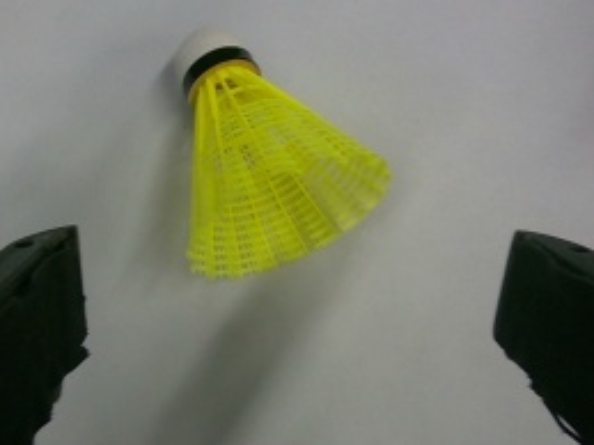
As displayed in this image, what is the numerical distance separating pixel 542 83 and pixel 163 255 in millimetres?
159

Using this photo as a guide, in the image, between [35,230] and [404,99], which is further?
[404,99]

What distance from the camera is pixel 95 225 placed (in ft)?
0.551

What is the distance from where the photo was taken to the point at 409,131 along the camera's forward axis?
0.192 metres

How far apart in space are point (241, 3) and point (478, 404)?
0.170 meters

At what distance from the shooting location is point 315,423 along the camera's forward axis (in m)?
0.170

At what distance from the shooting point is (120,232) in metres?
0.169

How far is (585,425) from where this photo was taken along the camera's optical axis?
0.257ft

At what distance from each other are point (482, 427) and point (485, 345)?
0.094ft

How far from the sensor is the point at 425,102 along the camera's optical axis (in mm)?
195

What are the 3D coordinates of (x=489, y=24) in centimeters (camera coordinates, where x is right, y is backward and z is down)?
(7.4, -20.4, -7.7)

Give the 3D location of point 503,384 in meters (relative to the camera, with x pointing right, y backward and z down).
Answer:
(0.073, -0.183, 0.058)

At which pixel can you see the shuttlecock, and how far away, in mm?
(271, 168), 164 mm

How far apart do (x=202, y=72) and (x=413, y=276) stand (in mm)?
102

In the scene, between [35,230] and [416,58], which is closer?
[35,230]

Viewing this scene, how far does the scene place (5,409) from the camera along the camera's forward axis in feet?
0.212

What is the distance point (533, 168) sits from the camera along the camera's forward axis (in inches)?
7.78

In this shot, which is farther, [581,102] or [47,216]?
[581,102]
